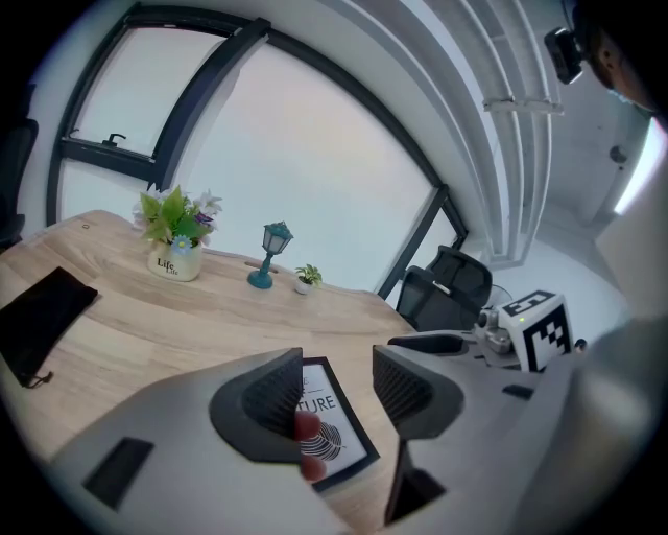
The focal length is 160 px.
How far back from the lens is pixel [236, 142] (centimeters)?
54.0cm
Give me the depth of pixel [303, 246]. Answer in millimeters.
927mm
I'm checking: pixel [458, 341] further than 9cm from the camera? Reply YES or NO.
YES
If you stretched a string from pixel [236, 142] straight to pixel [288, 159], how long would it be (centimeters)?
27.0cm
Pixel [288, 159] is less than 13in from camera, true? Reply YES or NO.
NO
